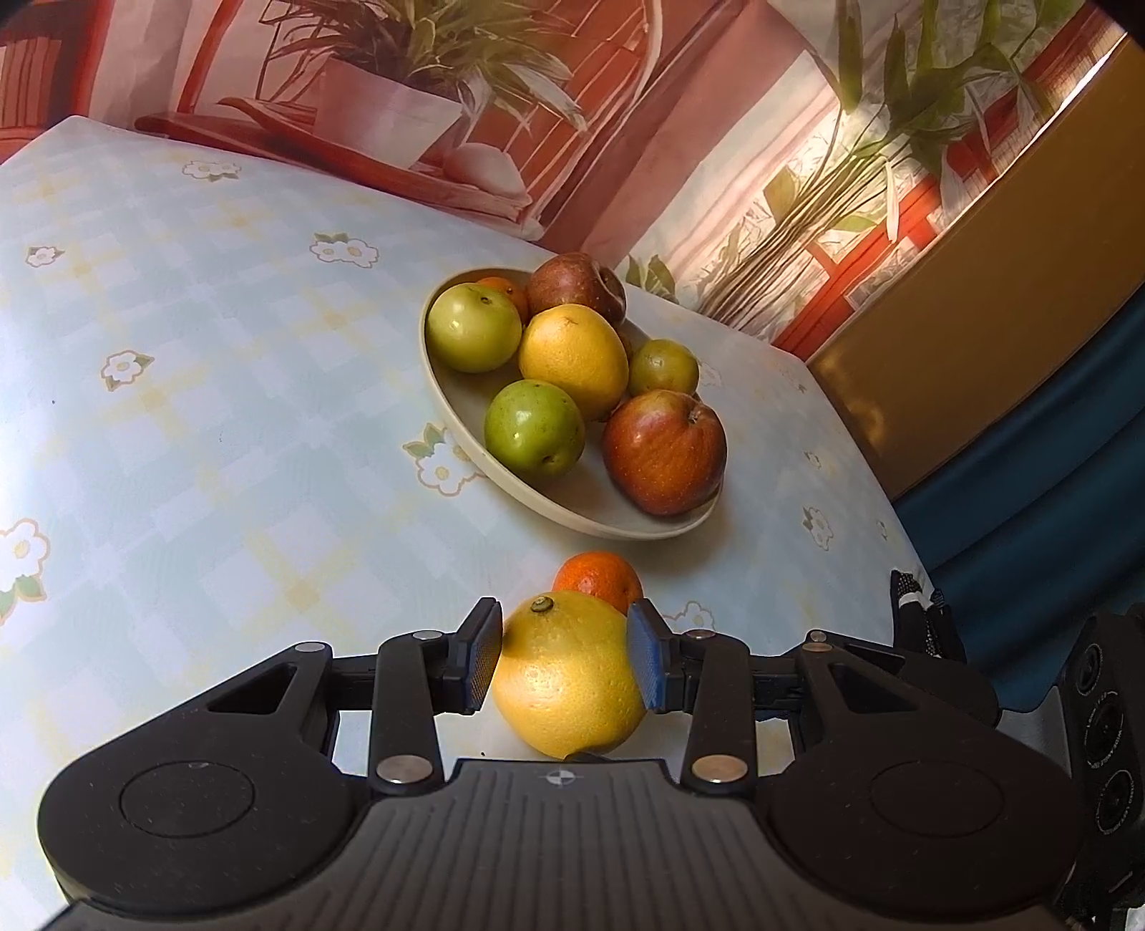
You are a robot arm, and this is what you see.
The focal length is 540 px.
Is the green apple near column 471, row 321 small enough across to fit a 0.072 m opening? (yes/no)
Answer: yes
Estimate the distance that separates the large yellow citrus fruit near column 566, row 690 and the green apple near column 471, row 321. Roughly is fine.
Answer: 0.17 m
